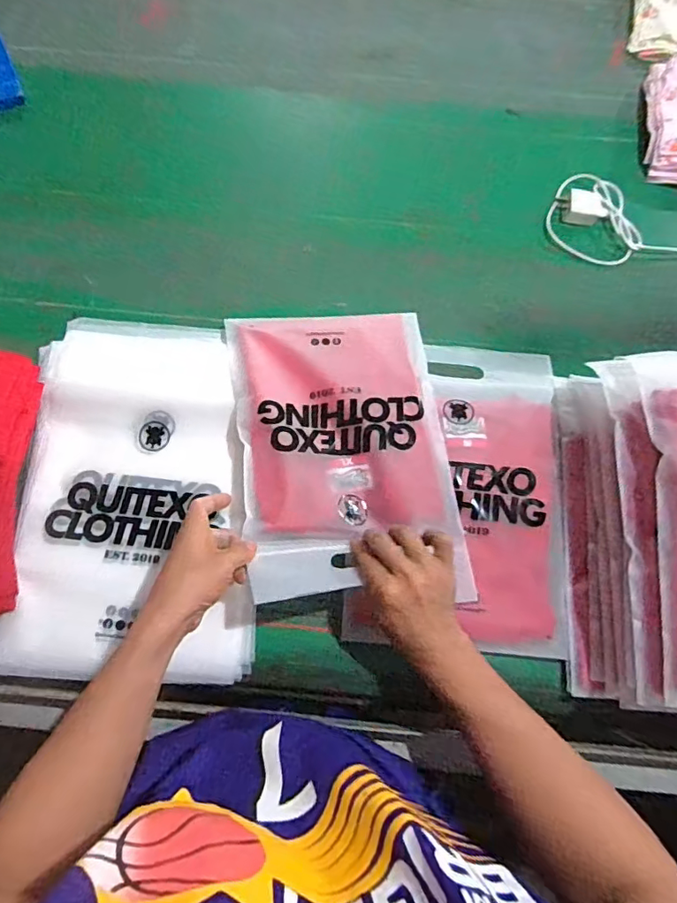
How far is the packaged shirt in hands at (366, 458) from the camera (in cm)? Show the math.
Edge pixels: (349, 315), (349, 588)
Real size ≈ 30.7 cm
Size in pixels = 588 - 315 = 273 px
Focal length ≈ 520 px
Depth = focal length · real size / size in pixels = 520 · 30.7 / 273 = 58.5 cm
